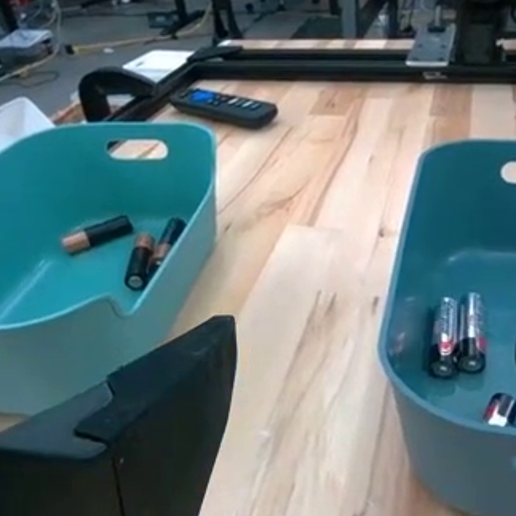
Is the small cylinder at column 109, row 230 less than 0.81 m from the gripper's fingertips? Yes or no?
Yes.
